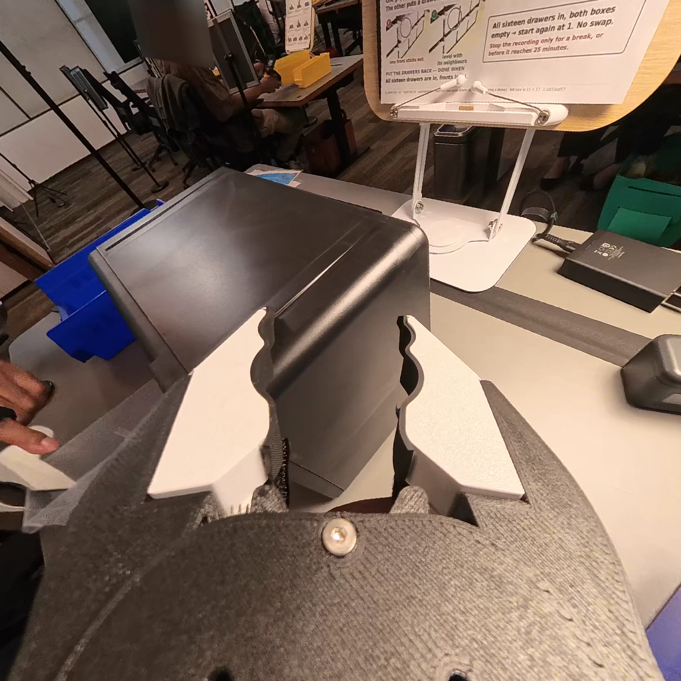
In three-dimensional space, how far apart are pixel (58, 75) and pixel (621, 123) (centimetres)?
Roughly 762.8 centimetres.

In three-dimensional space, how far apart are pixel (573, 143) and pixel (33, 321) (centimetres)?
Roughly 416.1 centimetres.

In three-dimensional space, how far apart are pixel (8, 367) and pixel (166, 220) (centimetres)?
Roughly 23.6 centimetres.

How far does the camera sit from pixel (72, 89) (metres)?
Roughly 4.838 metres.

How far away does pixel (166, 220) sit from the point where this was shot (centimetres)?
Roughly 26.1 centimetres.

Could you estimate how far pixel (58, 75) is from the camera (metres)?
Roughly 4.708 metres.

